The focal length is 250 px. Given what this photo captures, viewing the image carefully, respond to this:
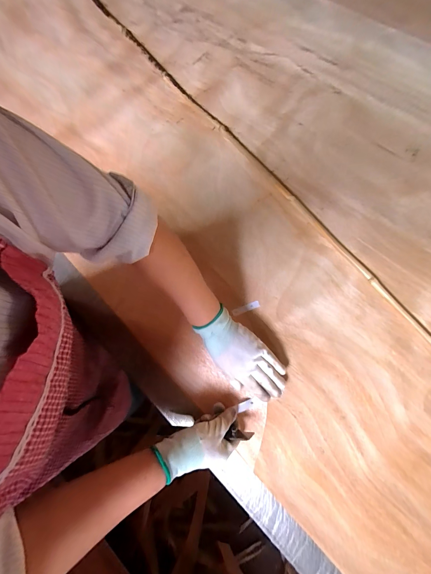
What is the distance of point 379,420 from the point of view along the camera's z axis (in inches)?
16.82

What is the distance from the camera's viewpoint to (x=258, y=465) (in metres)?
0.424

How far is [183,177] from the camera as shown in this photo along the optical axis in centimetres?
60.8

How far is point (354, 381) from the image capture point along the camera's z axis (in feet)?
1.469

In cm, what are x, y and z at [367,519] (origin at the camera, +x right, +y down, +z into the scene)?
(24.1, 36.9, 39.2)

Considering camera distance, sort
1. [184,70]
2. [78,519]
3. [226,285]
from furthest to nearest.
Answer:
1. [184,70]
2. [226,285]
3. [78,519]

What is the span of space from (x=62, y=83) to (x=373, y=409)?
1223 mm

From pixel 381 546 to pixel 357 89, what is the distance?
0.999 meters

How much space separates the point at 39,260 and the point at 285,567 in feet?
4.763

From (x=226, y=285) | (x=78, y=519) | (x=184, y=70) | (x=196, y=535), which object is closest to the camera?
(x=78, y=519)

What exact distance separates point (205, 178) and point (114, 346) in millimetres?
439

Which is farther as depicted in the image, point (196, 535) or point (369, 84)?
point (196, 535)

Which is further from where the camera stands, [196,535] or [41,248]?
[196,535]

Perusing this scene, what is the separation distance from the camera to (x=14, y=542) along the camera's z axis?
0.807 feet

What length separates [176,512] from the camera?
108.7 cm

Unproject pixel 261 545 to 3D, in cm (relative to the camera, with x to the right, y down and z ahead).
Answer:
(19.0, 106.8, 102.2)

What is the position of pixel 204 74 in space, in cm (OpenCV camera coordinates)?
(-3.3, -66.5, 77.5)

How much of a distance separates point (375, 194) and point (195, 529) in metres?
1.407

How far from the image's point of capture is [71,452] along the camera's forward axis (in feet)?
1.622

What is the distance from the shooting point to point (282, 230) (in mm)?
541

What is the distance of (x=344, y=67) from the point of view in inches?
28.52

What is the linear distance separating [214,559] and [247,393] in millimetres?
1059

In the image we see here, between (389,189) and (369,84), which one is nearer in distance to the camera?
(389,189)
